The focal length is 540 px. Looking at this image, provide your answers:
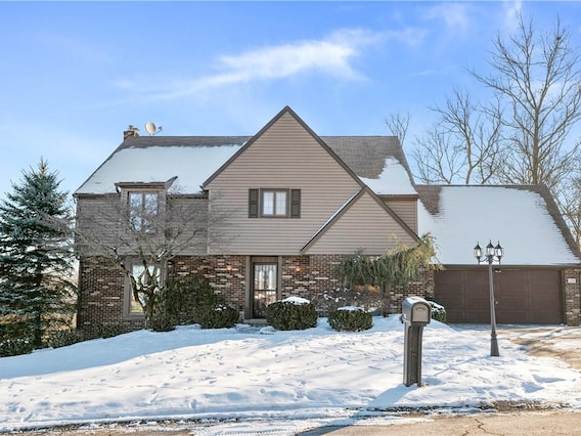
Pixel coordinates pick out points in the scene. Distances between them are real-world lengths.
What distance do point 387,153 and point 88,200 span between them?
40.3 feet

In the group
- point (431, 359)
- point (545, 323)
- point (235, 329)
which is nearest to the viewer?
point (431, 359)

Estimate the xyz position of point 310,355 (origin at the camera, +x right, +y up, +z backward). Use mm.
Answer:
(433, -2978, -11587)

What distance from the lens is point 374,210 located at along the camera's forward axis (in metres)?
18.9

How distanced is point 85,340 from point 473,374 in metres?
13.7

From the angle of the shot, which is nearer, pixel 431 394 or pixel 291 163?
pixel 431 394

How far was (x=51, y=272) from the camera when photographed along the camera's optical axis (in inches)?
776

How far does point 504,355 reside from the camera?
11614mm

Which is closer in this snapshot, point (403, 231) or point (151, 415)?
point (151, 415)

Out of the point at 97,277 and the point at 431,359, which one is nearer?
the point at 431,359

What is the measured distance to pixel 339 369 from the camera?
1008cm

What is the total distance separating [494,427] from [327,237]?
12.3 m

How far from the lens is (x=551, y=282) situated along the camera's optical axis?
20.0 meters

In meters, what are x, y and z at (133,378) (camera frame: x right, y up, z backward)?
(-2.93, -2.99, -10.06)

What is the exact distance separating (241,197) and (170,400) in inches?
474

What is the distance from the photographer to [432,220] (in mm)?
21918

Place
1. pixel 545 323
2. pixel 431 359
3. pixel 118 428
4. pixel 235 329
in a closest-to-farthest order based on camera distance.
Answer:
pixel 118 428, pixel 431 359, pixel 235 329, pixel 545 323

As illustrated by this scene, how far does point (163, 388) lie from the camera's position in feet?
29.9

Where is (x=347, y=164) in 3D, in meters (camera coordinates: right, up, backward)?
(2.32, 2.19, -21.83)

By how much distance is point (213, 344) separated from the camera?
13.6m

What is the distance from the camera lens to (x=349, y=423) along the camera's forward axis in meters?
7.09

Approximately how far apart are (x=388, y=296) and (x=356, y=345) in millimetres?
6379

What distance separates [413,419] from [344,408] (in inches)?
41.9
